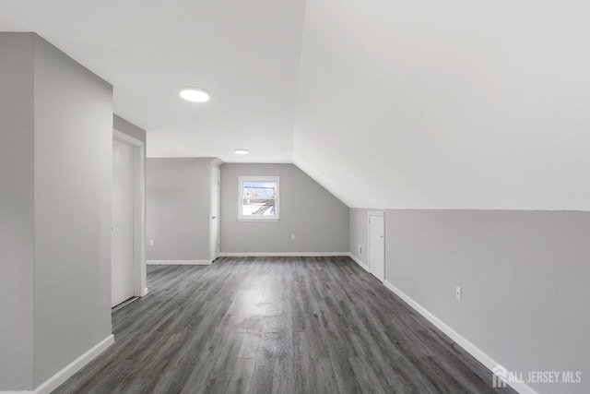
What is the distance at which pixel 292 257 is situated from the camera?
6.20 m

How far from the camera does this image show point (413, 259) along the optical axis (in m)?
3.18

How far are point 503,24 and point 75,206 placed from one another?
254 centimetres

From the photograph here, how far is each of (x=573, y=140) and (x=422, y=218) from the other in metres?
2.02

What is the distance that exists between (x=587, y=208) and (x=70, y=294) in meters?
3.06

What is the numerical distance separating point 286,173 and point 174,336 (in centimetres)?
448

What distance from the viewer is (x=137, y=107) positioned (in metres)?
2.76

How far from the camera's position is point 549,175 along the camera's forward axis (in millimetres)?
1287

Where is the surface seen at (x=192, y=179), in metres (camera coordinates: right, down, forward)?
(-2.11, -0.36, 5.63)

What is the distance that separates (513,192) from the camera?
159 centimetres

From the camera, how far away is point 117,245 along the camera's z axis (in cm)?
325

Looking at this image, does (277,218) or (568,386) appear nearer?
(568,386)

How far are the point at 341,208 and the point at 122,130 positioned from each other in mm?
4712

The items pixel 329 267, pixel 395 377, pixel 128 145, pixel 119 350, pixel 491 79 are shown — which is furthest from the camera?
pixel 329 267

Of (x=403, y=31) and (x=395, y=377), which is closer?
(x=403, y=31)

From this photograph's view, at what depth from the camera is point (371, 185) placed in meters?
3.42

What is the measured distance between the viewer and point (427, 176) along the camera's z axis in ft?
7.09

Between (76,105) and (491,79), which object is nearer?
(491,79)

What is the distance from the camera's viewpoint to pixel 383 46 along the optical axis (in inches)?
50.6

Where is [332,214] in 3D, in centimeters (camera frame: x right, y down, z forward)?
(88, 41, 649)

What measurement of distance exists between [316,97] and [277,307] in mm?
2315

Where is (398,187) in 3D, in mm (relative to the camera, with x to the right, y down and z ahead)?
(1071, -95, 2838)

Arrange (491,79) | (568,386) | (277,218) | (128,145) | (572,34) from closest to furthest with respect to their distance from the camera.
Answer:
(572,34), (491,79), (568,386), (128,145), (277,218)
